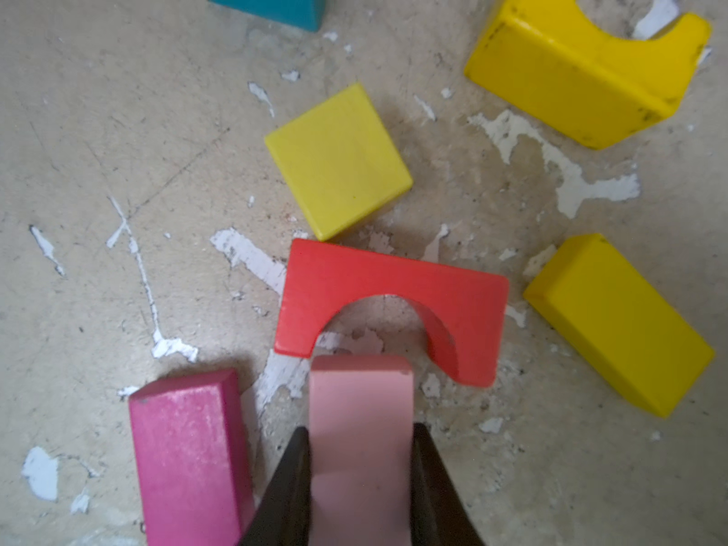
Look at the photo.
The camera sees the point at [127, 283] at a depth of 4.1 inches.
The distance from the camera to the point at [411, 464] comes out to 3.5 inches.
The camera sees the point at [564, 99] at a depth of 4.0 inches.
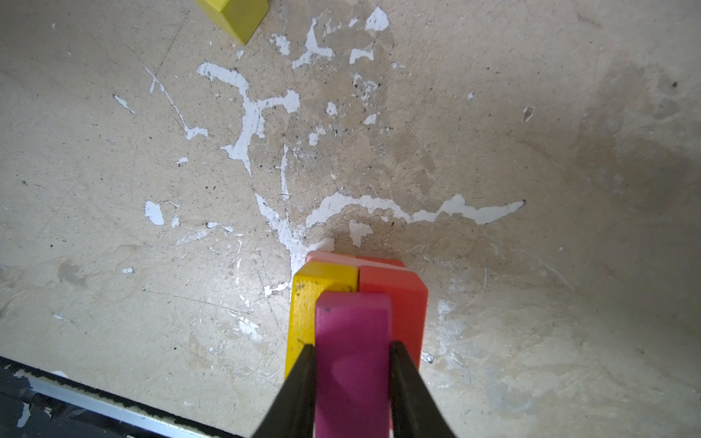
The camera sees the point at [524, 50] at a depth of 6.2 inches.
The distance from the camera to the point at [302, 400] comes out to 2.8 inches.
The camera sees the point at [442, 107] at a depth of 6.3 inches.
